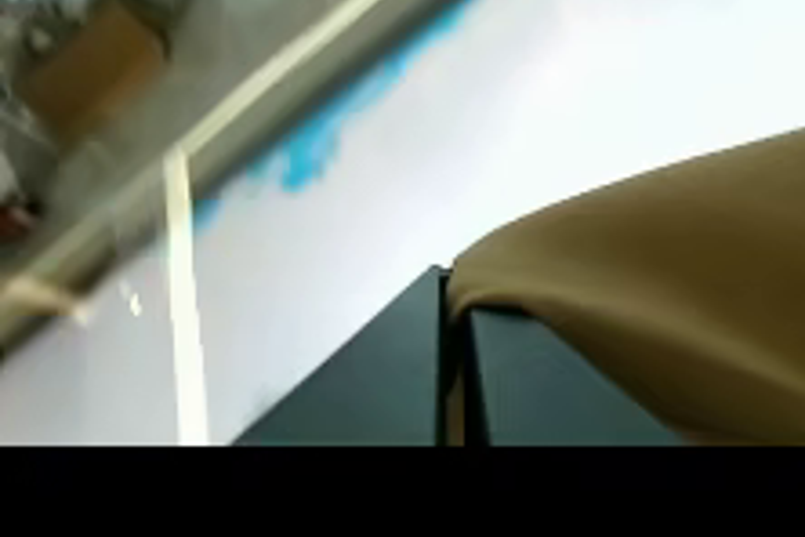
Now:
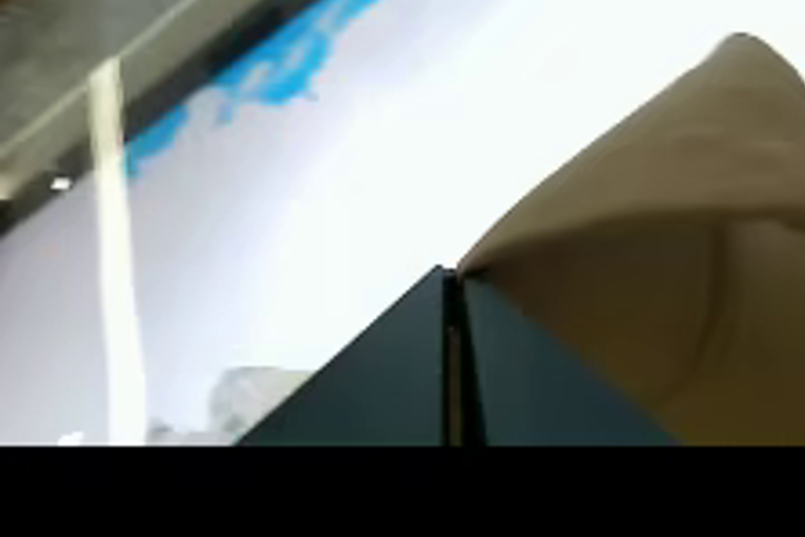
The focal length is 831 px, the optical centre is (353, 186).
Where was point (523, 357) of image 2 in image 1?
on the gripper
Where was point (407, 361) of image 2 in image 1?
on the gripper
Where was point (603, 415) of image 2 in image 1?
on the gripper
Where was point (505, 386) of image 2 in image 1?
on the gripper
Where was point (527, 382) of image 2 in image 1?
on the gripper
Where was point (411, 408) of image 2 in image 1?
on the gripper
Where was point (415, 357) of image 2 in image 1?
on the gripper
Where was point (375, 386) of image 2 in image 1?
on the gripper
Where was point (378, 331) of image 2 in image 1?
on the gripper
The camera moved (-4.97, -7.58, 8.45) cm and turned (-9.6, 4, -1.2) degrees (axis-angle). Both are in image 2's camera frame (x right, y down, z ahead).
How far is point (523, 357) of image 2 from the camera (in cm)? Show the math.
Same point in image 1: it moves with the camera, so can't triangulate
Estimated depth ≈ 12.2 cm
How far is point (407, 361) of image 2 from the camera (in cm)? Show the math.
Same point in image 1: it moves with the camera, so can't triangulate
Estimated depth ≈ 12.0 cm
